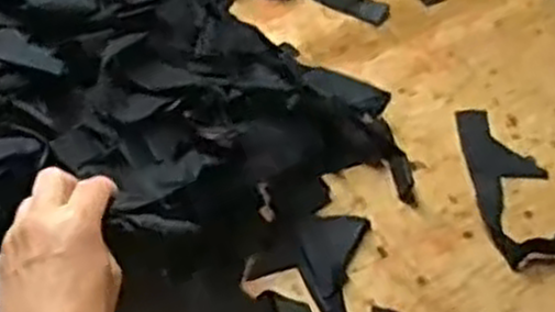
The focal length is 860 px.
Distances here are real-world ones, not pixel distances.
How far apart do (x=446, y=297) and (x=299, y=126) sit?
0.17 m

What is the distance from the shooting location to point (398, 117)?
0.75 meters

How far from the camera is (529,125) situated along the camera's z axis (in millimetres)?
749

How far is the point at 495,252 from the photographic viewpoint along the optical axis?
0.66 meters

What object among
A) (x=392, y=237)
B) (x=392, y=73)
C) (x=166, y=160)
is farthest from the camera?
(x=392, y=73)

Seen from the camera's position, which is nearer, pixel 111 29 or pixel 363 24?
pixel 111 29

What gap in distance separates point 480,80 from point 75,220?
44.5cm

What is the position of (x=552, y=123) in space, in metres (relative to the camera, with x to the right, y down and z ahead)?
(0.227, -0.027, 0.747)

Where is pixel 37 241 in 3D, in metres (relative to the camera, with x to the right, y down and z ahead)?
(-0.125, 0.044, 0.440)

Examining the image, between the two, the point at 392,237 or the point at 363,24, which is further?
the point at 363,24

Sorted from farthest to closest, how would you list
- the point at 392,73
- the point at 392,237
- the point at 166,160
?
the point at 392,73
the point at 392,237
the point at 166,160

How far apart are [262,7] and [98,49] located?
0.25 meters

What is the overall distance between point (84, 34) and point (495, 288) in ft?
1.16

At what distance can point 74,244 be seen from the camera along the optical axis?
446mm

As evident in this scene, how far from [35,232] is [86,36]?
0.741 feet

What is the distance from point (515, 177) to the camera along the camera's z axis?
28.06 inches

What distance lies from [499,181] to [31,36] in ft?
1.26

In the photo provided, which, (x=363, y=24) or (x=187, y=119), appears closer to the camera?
(x=187, y=119)

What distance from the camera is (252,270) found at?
2.095ft

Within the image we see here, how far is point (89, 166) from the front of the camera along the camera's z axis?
0.57 metres

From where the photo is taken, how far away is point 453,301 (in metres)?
0.64

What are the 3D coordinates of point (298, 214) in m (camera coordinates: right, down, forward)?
(0.015, 0.046, 0.678)

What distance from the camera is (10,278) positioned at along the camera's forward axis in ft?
1.48
